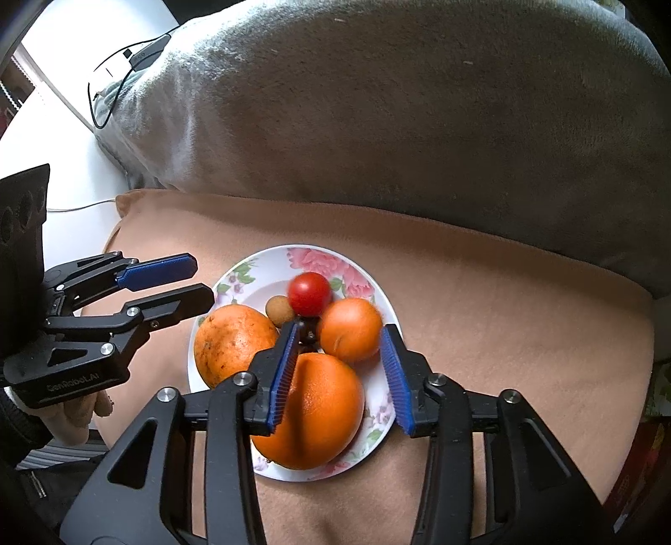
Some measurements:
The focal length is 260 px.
Does a rightward nudge carry the tan cushion at (x=497, y=313) away from the centre or toward the centre of the image?
=> Away from the centre.
If a ripple spread out evenly in all directions from the camera, which object would it pass first, the orange at (x=320, y=422) or the red tomato at (x=308, y=292)?
=> The orange.
Someone says the orange at (x=320, y=422) is farther from the camera than the red tomato at (x=308, y=292). Are they right?
=> No.
